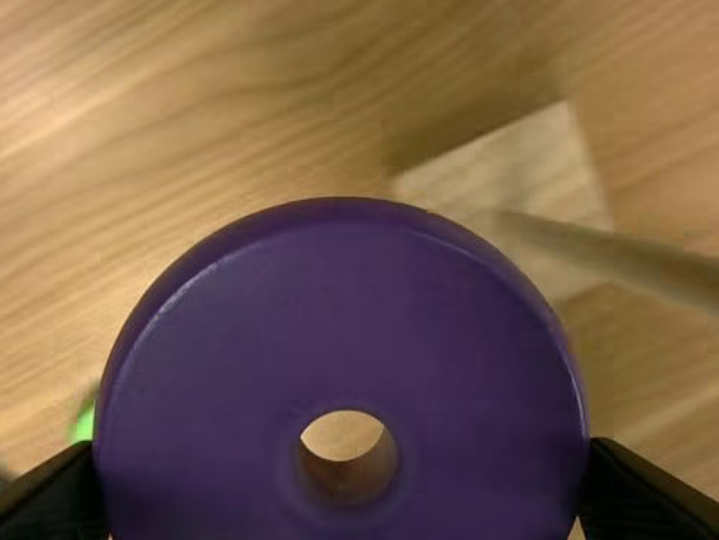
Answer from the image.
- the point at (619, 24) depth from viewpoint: 26.6 cm
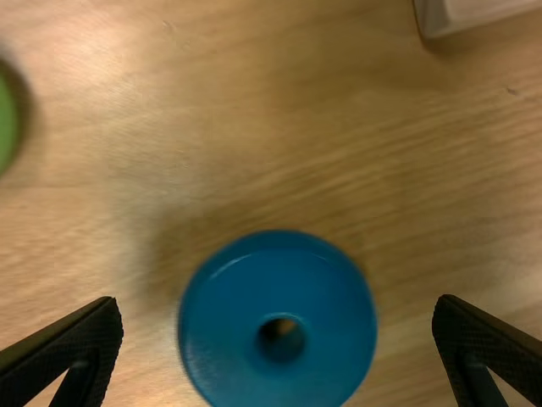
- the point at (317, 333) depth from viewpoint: 10.9 cm
